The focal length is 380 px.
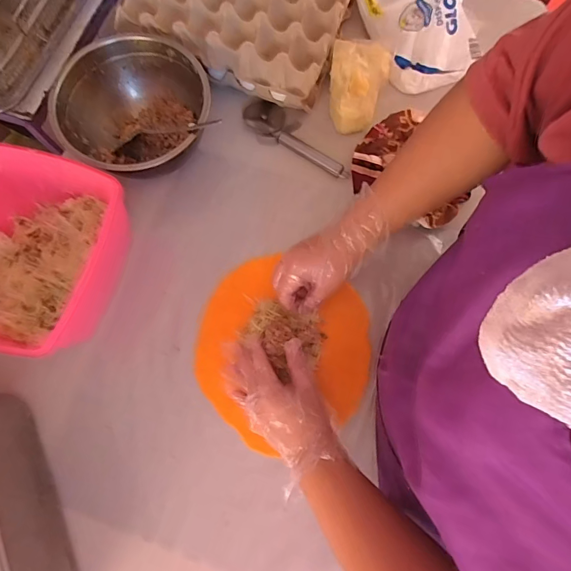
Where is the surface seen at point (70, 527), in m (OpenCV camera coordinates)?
(-0.243, 0.273, 0.432)

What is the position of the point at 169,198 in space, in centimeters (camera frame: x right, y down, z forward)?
(-15.8, -11.8, 52.2)

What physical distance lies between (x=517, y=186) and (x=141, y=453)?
0.48 metres

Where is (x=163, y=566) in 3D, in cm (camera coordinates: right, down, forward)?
(-13.8, 31.8, 43.4)

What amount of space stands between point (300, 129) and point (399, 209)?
248 mm

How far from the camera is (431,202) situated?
385 mm

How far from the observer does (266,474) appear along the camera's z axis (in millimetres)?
457

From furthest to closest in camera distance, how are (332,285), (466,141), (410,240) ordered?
(410,240) → (332,285) → (466,141)

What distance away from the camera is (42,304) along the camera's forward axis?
446 mm

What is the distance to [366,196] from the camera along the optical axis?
1.365 ft

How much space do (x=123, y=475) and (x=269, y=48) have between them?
1.943 feet

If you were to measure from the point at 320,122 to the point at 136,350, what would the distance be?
420 mm

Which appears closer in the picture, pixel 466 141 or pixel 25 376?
pixel 466 141

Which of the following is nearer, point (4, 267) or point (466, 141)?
point (466, 141)

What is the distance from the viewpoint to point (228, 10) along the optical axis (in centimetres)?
51.1

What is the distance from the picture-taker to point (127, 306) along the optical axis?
49.4 centimetres

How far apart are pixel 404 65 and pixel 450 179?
1.023ft

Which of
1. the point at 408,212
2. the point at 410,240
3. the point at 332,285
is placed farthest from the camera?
the point at 410,240

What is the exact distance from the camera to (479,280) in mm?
226

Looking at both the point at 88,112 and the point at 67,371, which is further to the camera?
the point at 88,112

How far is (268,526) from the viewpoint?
0.44m

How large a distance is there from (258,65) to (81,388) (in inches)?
18.75

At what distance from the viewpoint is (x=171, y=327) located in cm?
50.9
